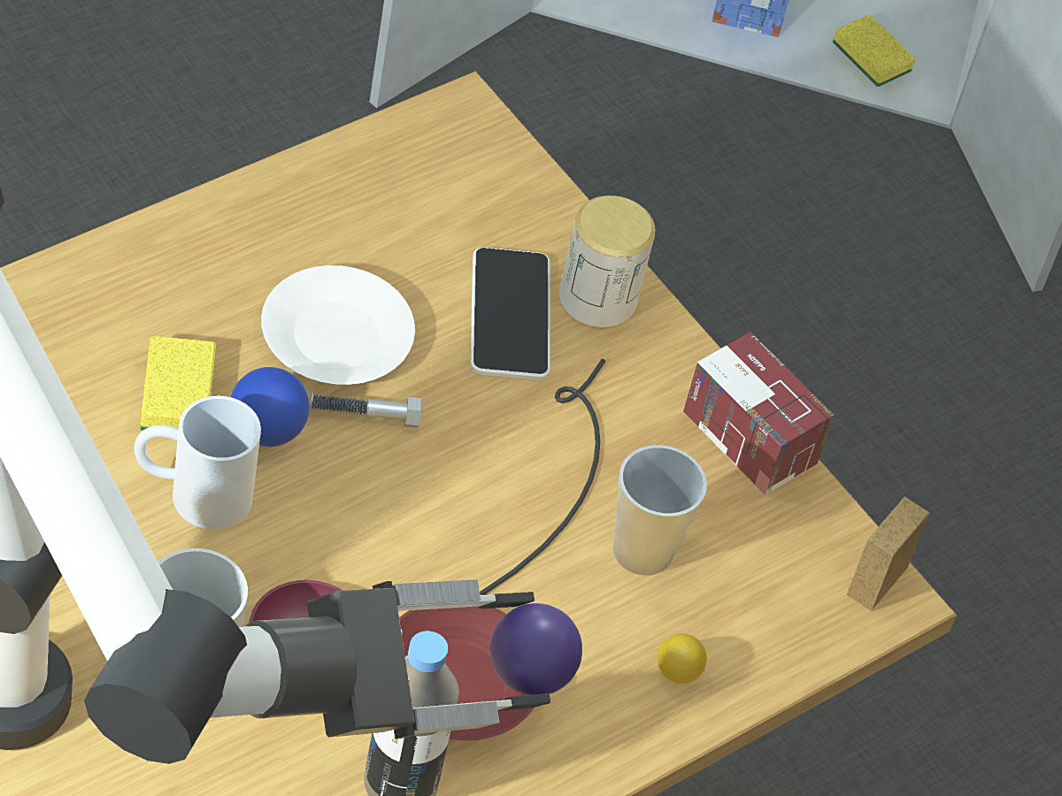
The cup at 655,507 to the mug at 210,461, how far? Just about 0.40 m.
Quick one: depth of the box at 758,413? About 2.83 m from the camera.
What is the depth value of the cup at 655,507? Around 2.81 m.
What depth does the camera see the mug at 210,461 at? The mug at 210,461 sits about 2.69 m away.
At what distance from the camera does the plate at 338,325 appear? Its depth is about 2.92 m.
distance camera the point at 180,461 2.72 m or so.
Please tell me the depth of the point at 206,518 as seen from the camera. Approximately 2.75 m.
